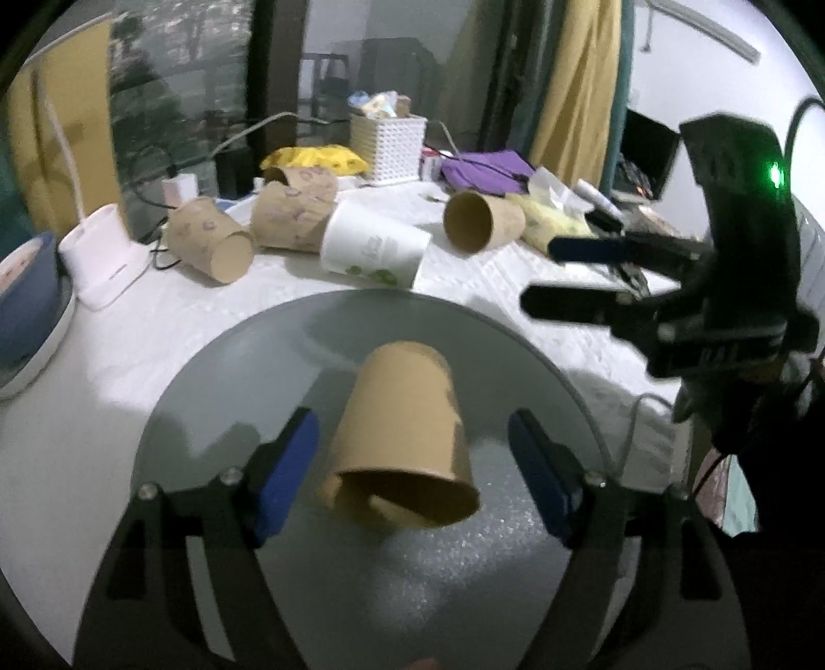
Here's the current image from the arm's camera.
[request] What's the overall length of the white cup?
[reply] Around 8.2 cm.
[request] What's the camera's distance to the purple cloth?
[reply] Around 51.3 cm.
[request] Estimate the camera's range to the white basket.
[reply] Around 43.1 cm.
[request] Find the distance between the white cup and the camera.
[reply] Around 24.9 cm.
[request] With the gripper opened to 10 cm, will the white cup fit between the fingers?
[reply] Yes.
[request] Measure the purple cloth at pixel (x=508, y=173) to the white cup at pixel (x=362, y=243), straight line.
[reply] Around 41.2 cm.
